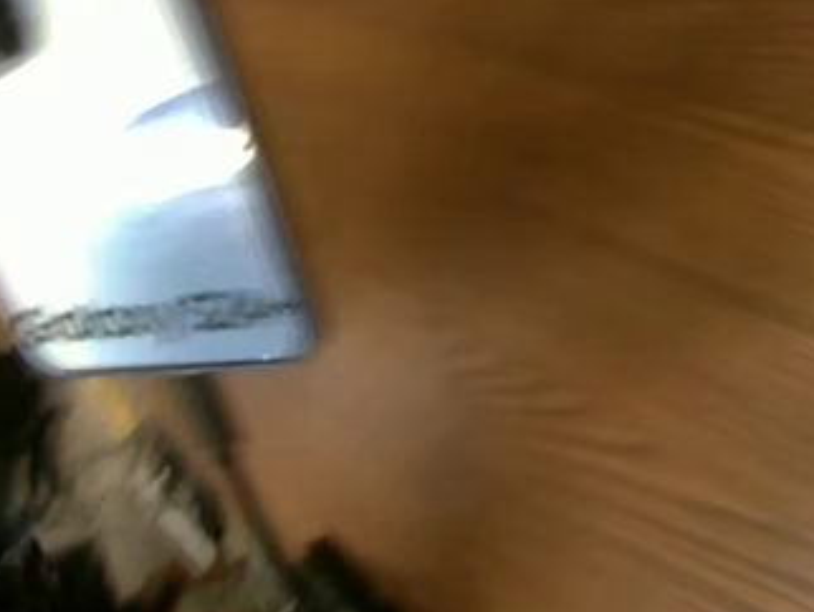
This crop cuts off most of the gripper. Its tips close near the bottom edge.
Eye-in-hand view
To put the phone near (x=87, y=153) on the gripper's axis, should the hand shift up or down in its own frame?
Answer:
For pointing at the phone near (x=87, y=153), the required vertical shift in the tool frame is up.
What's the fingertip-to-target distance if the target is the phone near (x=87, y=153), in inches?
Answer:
The fingertips are 4.6 inches from the phone near (x=87, y=153).
